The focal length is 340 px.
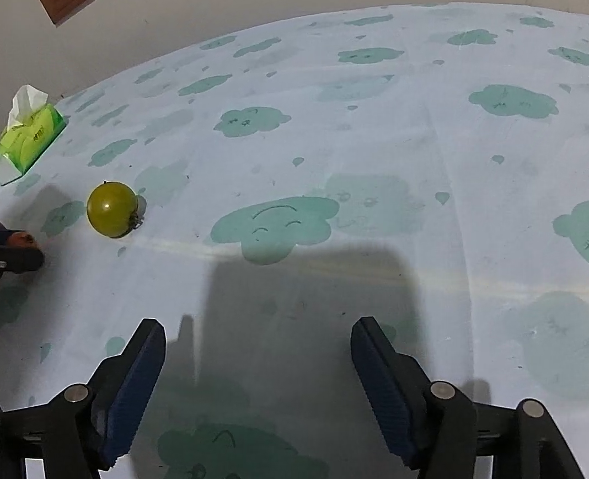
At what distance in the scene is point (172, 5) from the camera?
0.642 m

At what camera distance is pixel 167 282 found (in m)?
0.170

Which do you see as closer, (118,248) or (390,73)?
(118,248)

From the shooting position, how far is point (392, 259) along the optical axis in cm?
14.5

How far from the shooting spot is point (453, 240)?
14.2 cm

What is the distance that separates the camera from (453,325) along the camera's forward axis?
11.8 cm

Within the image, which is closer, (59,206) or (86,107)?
(59,206)

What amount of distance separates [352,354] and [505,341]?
6.0cm

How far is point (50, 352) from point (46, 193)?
232mm

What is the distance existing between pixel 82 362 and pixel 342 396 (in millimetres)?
136

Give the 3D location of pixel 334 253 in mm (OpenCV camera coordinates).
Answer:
(18, 6, 155)

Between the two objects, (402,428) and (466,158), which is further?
(466,158)

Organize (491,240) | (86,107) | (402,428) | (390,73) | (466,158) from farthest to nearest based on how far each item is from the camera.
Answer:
(86,107), (390,73), (466,158), (491,240), (402,428)

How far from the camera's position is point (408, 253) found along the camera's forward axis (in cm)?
14.4

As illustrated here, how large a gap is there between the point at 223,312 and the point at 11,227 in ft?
1.061

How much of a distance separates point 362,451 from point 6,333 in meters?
0.249

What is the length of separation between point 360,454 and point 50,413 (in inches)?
3.74

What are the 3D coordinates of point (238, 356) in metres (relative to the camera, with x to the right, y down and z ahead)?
(-0.022, 0.049, 0.134)

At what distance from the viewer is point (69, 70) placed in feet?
2.742

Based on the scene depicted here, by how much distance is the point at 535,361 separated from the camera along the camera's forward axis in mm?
97

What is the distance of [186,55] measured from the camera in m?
0.480

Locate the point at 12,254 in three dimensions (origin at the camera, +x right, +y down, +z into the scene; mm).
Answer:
(-193, 11, 175)

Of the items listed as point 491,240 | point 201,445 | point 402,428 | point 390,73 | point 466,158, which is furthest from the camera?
point 390,73
